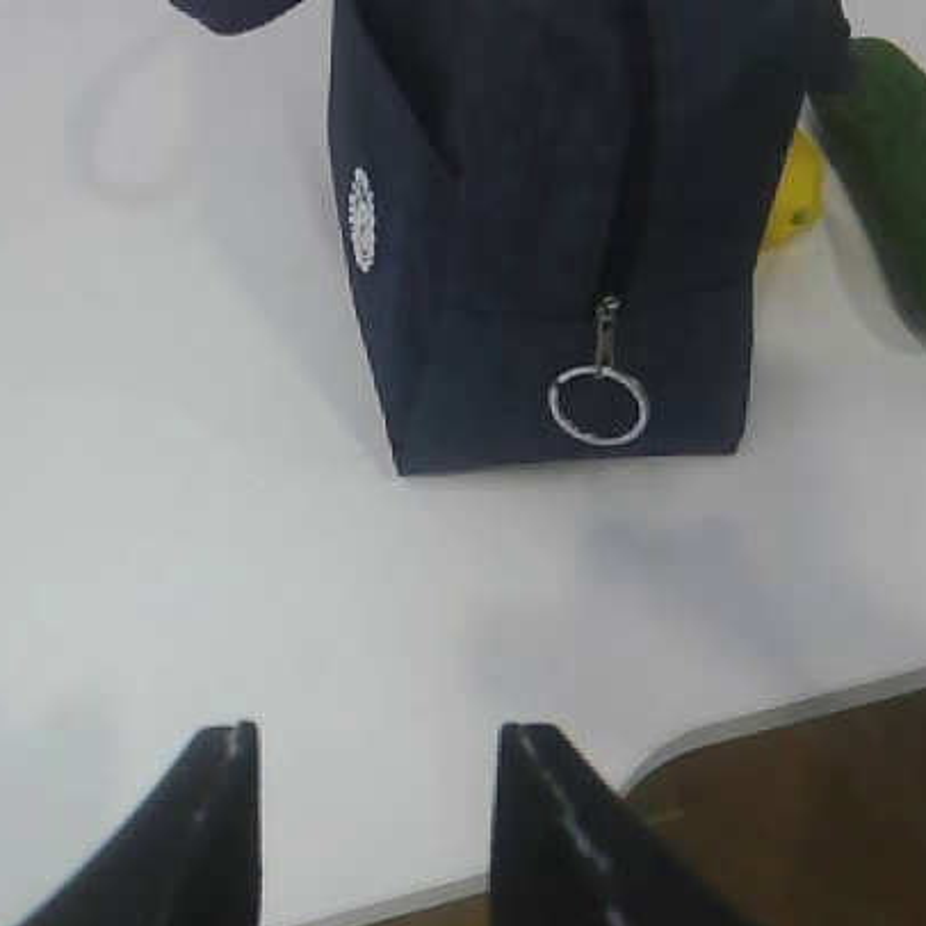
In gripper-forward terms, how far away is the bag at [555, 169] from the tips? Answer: about 20.9 cm
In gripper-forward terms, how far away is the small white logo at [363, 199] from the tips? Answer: about 31.1 cm
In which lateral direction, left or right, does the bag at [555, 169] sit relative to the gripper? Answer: right
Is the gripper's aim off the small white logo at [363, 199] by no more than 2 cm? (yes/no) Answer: no
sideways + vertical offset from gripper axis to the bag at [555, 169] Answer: right by 4.9 cm; up by 5.0 cm
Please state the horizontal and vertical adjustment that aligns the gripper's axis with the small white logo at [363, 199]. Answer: left by 0.2 cm; up by 3.3 cm
